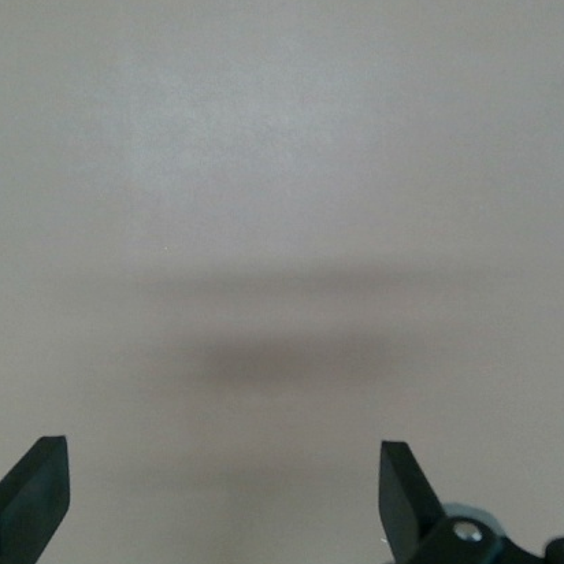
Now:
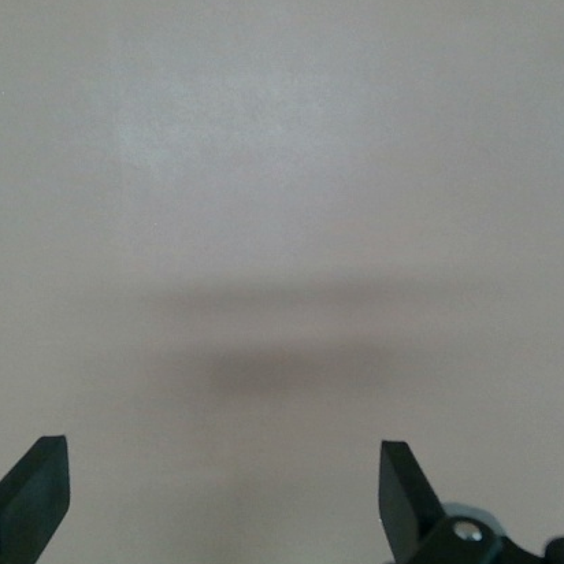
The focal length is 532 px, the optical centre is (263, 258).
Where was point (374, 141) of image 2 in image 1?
[382, 168]
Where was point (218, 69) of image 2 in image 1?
[229, 95]
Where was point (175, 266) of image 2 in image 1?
[185, 288]
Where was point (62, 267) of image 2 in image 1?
[73, 289]
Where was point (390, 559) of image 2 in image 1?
on the gripper
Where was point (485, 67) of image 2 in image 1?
[492, 97]
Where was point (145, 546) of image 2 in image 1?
[152, 562]
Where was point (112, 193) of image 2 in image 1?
[123, 217]
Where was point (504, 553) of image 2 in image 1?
on the gripper
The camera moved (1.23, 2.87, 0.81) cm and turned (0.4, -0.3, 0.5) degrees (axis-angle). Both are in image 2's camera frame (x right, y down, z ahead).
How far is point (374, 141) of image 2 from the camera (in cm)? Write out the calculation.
Same point in image 1: (382, 168)
Lens distortion: small
Corrected for the turn = (382, 168) rotated by (-0.4, 0.3, -0.5) degrees = (384, 171)
Parallax in y = 171 - 141 = 30 px
Pixels from centre = 171 - 258 = -87 px
Depth = (focal length · move down - pixels from centre · move ahead) / parallax = (532 · 2.87 - (-87) · 0.81) / 30 = (1526.84 - (-70.47)) / 30 = 1597.31 / 30 = 53.2 cm
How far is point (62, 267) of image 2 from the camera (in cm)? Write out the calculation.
Same point in image 1: (73, 289)
Lens distortion: small
Corrected for the turn = (73, 289) rotated by (-0.4, 0.3, -0.5) degrees = (76, 294)
Parallax in y = 294 - 267 = 27 px
Pixels from centre = 294 - 258 = 36 px
Depth = (focal length · move down - pixels from centre · move ahead) / parallax = (532 · 2.87 - 36 · 0.81) / 27 = (1526.84 - 29.16) / 27 = 1497.68 / 27 = 55.5 cm
